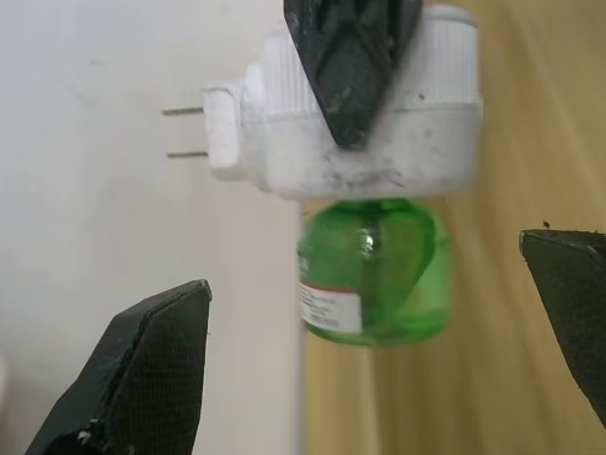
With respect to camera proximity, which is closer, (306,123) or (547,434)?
(306,123)

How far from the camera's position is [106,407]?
63mm

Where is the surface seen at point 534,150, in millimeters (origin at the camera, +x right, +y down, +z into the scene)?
(125, -41, 254)

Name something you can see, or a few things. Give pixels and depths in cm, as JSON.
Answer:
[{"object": "green liquid bottle", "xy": [375, 273], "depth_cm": 11.3}]

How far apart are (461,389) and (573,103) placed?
0.16 meters

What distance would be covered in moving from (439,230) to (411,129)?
0.096 ft

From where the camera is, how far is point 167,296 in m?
0.09

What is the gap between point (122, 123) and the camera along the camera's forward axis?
272mm

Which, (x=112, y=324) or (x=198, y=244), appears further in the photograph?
(x=198, y=244)

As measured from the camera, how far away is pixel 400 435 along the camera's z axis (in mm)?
224

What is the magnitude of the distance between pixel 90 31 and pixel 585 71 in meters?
0.28

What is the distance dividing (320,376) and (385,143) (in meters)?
0.20

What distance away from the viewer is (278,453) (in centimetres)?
27.2

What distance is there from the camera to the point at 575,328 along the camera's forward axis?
79mm

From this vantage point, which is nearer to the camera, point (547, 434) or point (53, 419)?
point (53, 419)

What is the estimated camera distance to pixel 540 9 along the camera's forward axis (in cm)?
30.5

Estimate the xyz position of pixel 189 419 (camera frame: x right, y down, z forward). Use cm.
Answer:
(-1.9, 3.2, 8.0)

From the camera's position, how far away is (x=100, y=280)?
22.9 cm
